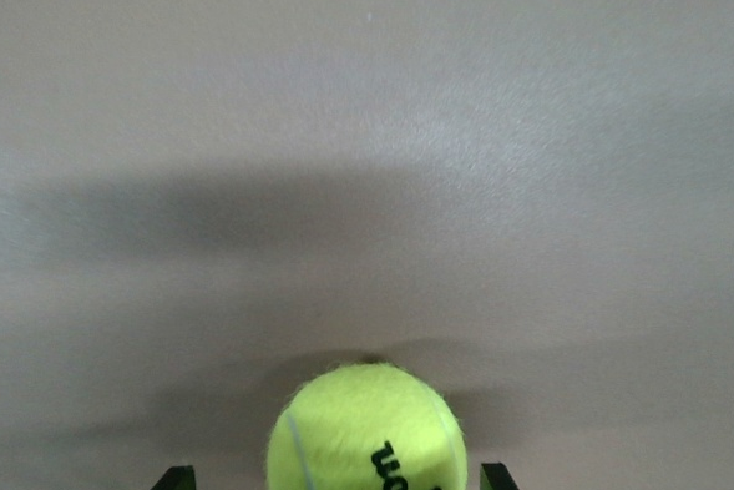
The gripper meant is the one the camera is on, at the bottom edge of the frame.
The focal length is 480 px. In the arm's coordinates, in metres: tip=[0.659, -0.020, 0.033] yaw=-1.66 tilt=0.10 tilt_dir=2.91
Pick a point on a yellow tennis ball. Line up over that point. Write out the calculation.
Yellow tennis ball: at (368, 466)
Going straight down, the gripper lands at: (338, 475)
Error right in the image ~ 0.011 m
Error up in the image ~ 0.017 m
Image right, in the arm's axes = (cos(yaw), sin(yaw)) = (cos(-1.66), sin(-1.66)) = (-0.089, -0.996)
Image up, in the arm's axes = (-sin(yaw), cos(yaw)) = (0.996, -0.089)
Move = error right * image right + error up * image up = 0.011 * (-0.089, -0.996) + 0.017 * (0.996, -0.089) = (0.016, -0.012) m
New position = tip + move = (0.659, -0.020) + (0.016, -0.012) = (0.675, -0.032) m
Distance to move = sqrt(0.016**2 + (-0.012)**2) = 0.02000 m
Lined up before the move (within 0.02 m)? 0.02000 >= 0.02, so no
